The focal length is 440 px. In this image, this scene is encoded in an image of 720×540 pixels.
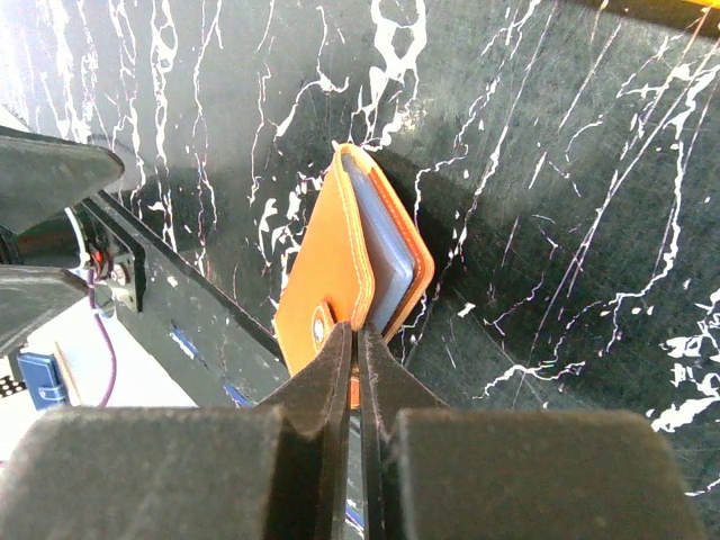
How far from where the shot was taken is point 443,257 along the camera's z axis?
17.1 cm

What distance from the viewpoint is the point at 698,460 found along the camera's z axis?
0.134 m

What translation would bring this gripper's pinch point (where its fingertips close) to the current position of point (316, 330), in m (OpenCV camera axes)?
(-0.016, 0.002, 0.027)

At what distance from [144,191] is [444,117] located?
0.246 meters

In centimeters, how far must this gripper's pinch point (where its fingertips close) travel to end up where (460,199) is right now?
6.1

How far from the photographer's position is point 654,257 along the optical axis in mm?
126

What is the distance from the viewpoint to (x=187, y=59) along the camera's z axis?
237 mm

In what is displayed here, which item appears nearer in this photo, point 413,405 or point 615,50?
point 413,405

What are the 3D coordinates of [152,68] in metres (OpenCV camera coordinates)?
(-0.124, -0.123, 0.261)

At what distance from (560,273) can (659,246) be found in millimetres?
29

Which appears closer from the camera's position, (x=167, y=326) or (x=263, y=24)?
(x=263, y=24)

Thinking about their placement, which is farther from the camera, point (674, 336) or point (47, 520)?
point (674, 336)

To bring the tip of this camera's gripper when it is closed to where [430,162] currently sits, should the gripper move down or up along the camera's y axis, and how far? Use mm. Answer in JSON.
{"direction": "up", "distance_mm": 61}

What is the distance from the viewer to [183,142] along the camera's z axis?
26.3 cm

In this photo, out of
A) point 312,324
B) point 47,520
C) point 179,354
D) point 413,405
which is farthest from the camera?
point 179,354

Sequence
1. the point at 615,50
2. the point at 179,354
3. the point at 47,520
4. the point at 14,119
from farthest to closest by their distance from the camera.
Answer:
the point at 14,119 > the point at 179,354 > the point at 615,50 > the point at 47,520

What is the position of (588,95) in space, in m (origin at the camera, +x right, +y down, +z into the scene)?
(0.065, -0.051, 0.124)

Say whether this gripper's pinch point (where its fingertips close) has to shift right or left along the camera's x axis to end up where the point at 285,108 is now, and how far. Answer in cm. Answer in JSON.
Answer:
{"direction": "left", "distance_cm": 3.3}

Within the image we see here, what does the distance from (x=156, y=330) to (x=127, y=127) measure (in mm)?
170

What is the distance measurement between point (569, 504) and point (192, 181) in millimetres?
278

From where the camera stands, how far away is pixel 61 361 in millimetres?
647

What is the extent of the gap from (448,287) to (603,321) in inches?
2.20

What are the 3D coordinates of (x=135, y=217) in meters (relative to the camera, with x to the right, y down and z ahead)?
(-0.174, -0.044, 0.339)

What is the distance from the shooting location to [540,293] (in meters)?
0.151

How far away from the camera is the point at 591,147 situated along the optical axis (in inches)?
5.02

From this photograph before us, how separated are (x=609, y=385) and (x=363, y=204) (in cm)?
10.2

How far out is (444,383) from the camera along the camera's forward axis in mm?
191
